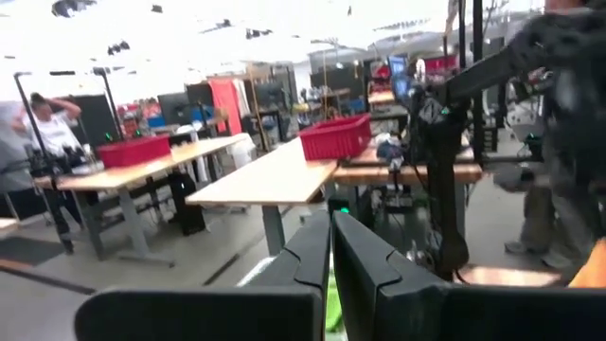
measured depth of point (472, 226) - 266.2 centimeters
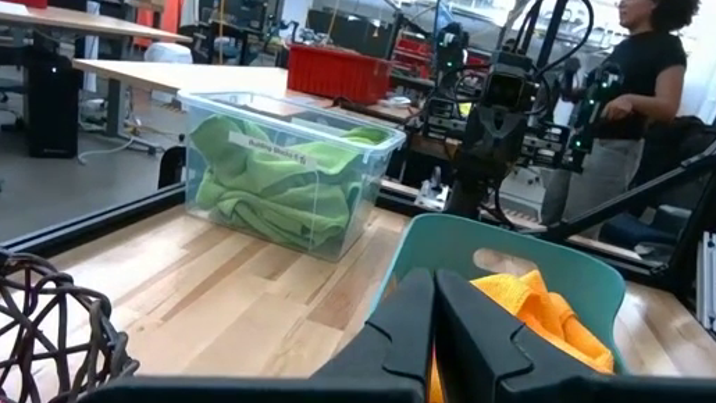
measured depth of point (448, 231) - 41.0 centimeters
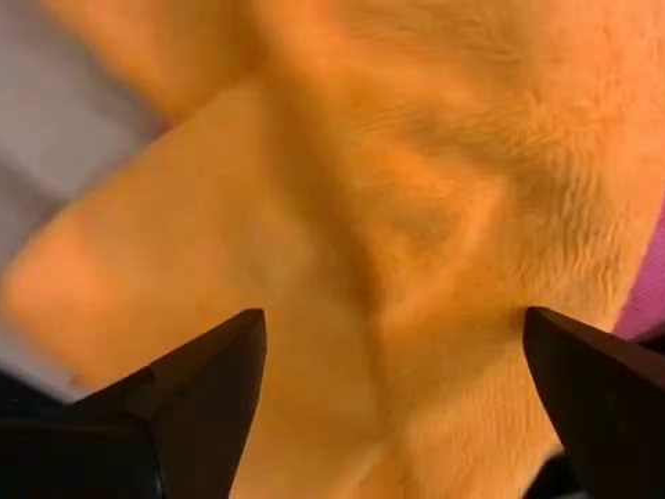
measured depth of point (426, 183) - 11.5 centimeters
